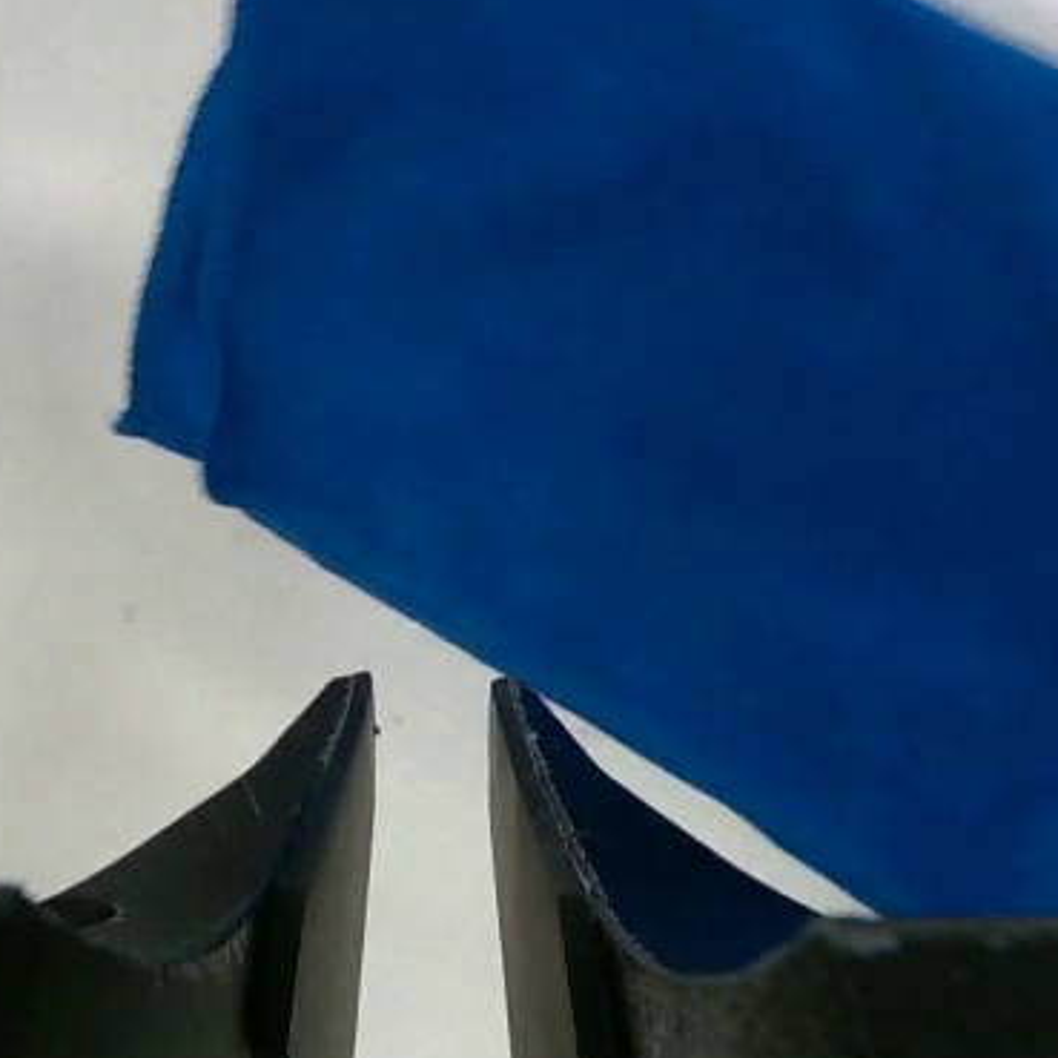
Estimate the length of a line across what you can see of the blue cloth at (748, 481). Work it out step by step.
Physical size ≈ 14.8 cm
Edge pixels: (626, 738), (967, 27)
Apparent size = √((967 − 626)² + (738 − 27)²) = 789 px
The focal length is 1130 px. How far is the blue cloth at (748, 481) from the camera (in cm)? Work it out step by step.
Distance from the camera = focal length × physical size ÷ apparent size = 1130 × 14.8 ÷ 789 = 21.2 cm
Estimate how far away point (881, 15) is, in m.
0.183
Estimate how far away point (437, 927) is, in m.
0.300
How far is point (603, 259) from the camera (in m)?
0.221
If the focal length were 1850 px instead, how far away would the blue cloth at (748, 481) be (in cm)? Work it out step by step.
Distance from the camera = focal length × physical size ÷ apparent size = 1850 × 14.8 ÷ 789 = 34.7 cm
